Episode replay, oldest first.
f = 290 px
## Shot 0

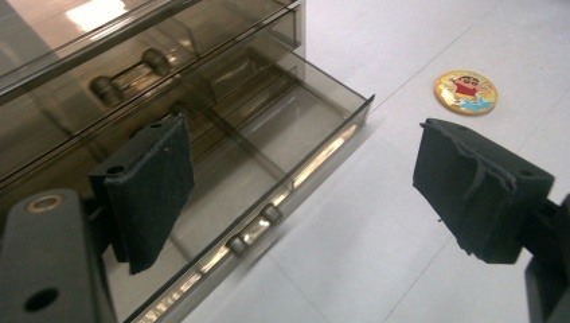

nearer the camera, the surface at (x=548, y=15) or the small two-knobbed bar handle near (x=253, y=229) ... The small two-knobbed bar handle near (x=253, y=229)
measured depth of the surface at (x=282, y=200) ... 7 inches
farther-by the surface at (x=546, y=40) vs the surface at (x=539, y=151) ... 2 inches
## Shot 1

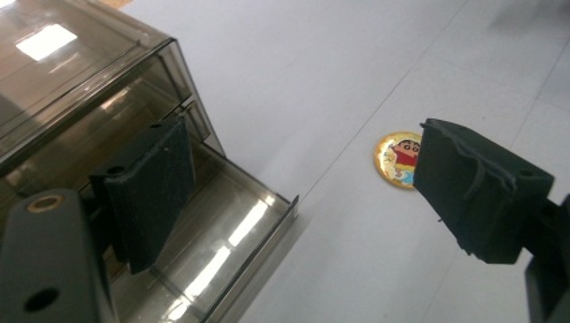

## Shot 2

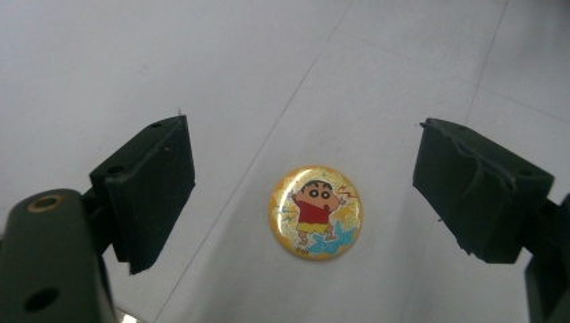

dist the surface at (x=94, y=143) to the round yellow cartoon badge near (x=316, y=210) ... 5 inches
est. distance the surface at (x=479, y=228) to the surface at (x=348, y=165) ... 3 inches
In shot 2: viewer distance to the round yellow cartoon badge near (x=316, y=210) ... 5 inches
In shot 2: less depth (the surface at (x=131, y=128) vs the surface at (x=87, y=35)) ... The surface at (x=131, y=128)
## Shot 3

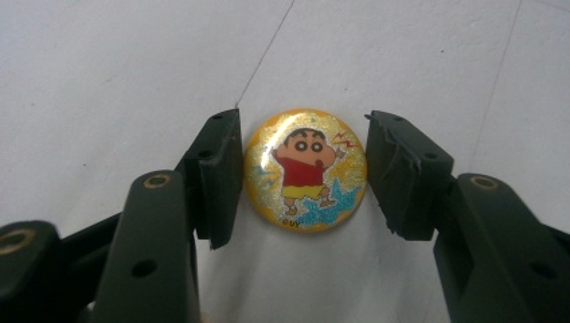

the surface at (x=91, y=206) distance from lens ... 4 inches
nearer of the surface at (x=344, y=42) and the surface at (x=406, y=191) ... The surface at (x=406, y=191)
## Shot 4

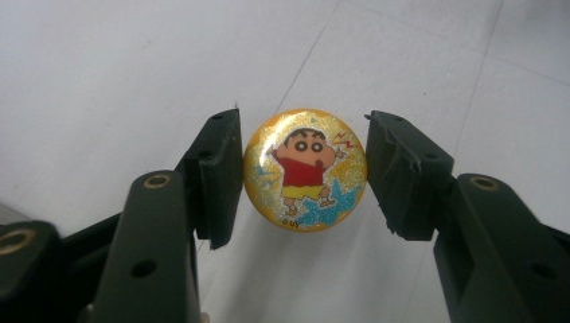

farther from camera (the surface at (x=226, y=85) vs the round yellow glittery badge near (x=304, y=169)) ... The surface at (x=226, y=85)
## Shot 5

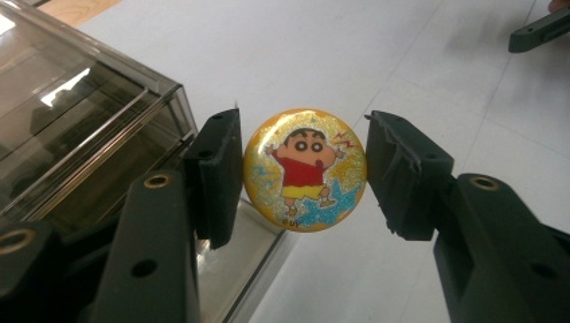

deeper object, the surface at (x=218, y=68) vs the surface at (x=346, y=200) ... The surface at (x=218, y=68)
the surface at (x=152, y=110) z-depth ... 5 inches
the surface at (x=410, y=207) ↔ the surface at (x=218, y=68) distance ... 10 inches
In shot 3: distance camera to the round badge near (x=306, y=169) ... 4 inches
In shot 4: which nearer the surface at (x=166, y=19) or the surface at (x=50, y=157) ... The surface at (x=50, y=157)
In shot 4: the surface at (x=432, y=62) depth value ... 7 inches
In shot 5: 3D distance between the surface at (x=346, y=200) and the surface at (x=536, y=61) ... 14 inches
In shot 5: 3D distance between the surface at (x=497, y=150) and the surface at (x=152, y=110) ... 11 inches
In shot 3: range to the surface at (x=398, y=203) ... 3 inches
